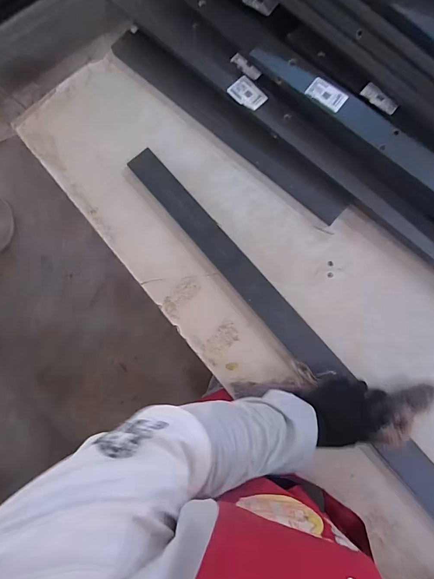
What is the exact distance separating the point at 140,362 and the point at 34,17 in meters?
1.34

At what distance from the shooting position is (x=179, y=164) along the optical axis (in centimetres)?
60.7

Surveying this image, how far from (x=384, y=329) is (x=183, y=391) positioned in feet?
3.00

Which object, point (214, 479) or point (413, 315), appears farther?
point (413, 315)

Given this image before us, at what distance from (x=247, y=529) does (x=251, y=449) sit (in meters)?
0.14

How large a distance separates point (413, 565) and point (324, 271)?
44.4 centimetres

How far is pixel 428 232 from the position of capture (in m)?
0.51

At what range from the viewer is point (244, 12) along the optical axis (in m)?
0.59

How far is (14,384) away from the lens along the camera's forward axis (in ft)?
4.45

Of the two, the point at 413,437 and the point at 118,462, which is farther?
the point at 413,437

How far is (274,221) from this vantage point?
22.35 inches

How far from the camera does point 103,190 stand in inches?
24.27

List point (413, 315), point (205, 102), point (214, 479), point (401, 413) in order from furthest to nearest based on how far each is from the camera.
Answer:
1. point (205, 102)
2. point (413, 315)
3. point (401, 413)
4. point (214, 479)

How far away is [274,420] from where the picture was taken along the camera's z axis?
393 mm

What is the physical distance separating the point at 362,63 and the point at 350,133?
11.1cm

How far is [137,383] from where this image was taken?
50.99 inches

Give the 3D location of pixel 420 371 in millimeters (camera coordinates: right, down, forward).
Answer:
(319, 128, 516)

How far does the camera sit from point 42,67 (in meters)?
1.40

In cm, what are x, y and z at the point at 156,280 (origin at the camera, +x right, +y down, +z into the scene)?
(-10.3, -1.5, 57.8)

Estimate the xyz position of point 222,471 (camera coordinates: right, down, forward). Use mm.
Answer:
(6, 176, 326)

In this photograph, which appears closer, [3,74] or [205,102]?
[205,102]

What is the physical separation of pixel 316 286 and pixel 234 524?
1.315ft

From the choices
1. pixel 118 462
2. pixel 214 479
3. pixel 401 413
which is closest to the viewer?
pixel 118 462
